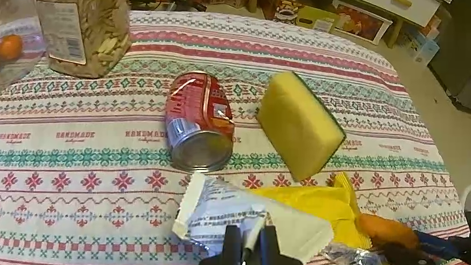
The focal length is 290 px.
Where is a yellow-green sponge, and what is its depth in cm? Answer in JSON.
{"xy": [302, 124], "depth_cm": 23.2}
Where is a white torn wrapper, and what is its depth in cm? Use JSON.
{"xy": [234, 215], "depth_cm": 14.9}
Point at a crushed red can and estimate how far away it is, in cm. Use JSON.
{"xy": [199, 122], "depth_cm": 22.1}
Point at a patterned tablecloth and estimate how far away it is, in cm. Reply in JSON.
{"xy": [31, 159], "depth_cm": 20.0}
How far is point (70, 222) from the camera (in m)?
0.185
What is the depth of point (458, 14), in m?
1.018
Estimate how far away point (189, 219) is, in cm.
15.6
